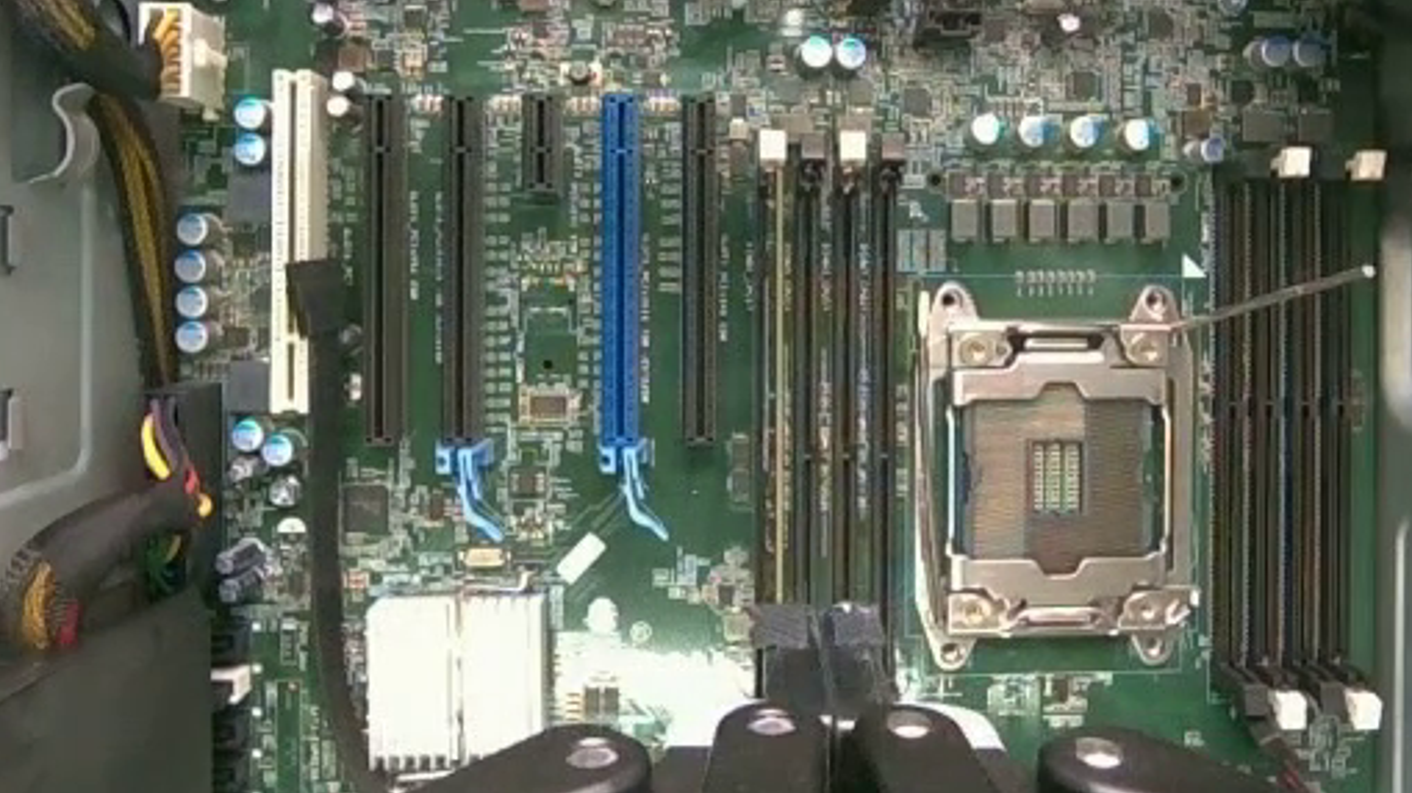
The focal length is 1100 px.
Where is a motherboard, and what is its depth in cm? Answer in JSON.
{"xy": [780, 275], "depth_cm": 29.1}
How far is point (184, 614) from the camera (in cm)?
25.2
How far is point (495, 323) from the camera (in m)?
0.29
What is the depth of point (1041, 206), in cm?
29.0
